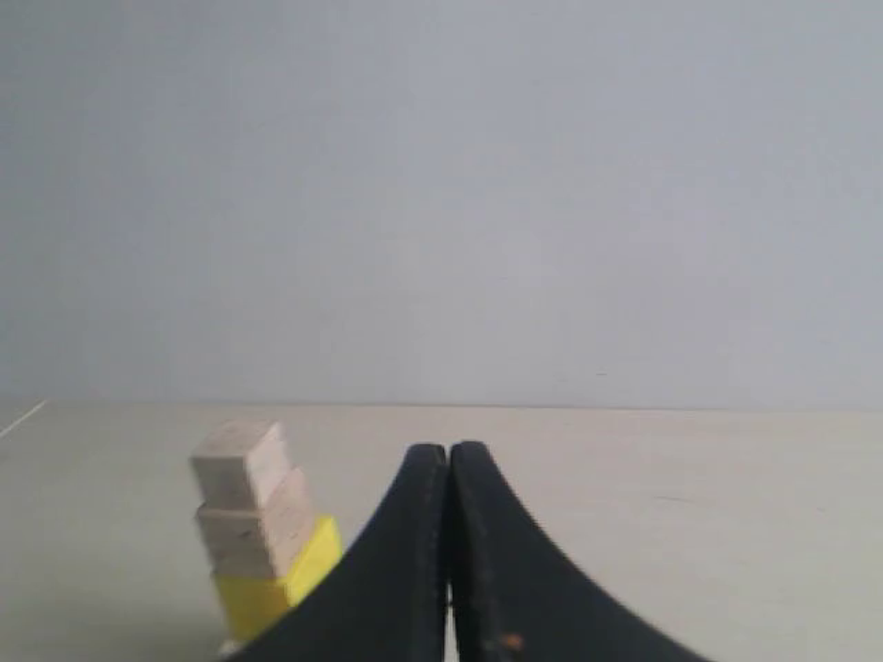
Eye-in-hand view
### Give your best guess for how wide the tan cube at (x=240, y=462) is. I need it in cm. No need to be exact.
6 cm

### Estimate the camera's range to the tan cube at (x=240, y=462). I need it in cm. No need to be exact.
40 cm

